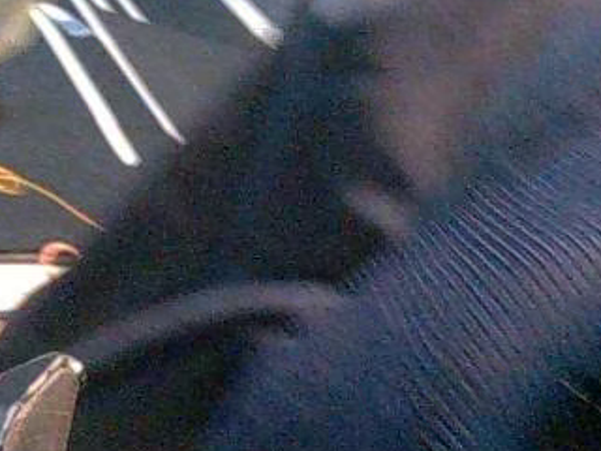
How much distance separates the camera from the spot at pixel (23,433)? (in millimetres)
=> 85 millimetres
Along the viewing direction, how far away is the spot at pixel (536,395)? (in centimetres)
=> 8.7 centimetres
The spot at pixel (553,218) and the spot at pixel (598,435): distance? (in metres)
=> 0.025 metres
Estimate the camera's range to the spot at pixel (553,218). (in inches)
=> 3.6 inches
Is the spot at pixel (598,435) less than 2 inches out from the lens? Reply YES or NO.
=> NO
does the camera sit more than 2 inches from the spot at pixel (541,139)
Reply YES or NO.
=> YES
